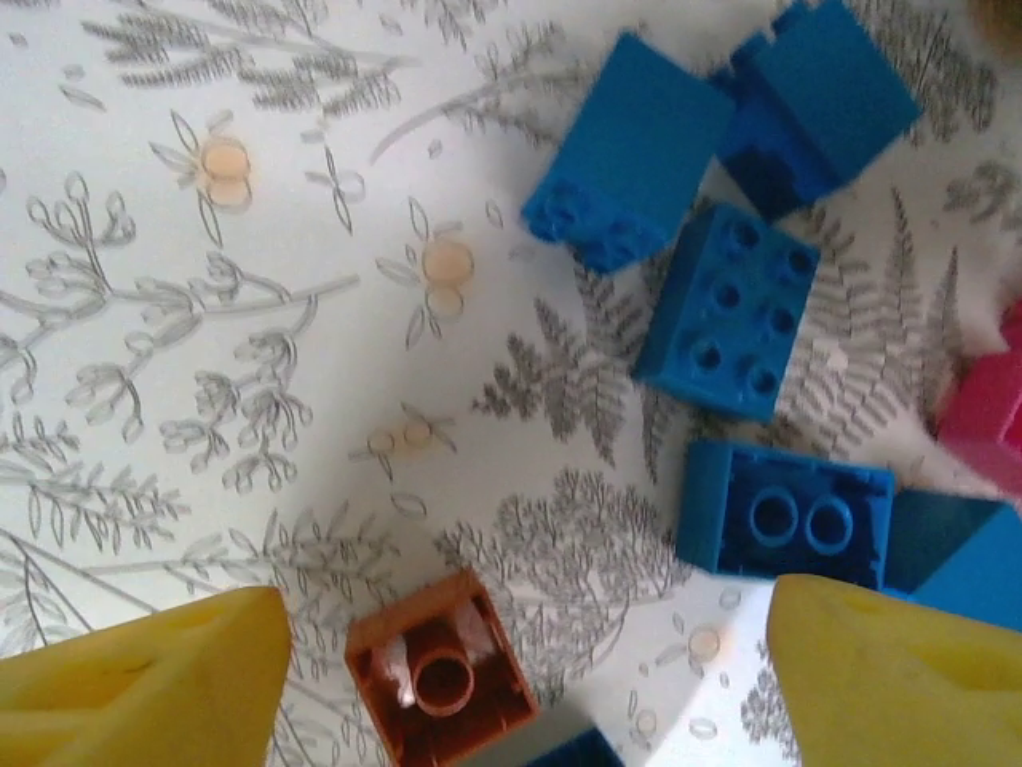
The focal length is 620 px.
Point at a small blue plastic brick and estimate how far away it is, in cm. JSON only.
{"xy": [615, 195], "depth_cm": 13.5}
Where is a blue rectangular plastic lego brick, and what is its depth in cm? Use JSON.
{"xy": [768, 512], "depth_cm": 15.4}
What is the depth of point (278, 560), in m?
0.14
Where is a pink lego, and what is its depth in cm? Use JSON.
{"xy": [981, 424], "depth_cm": 17.2}
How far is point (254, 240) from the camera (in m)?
0.15
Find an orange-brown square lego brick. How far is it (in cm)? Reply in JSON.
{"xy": [470, 691], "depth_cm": 13.0}
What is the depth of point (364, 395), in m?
0.15
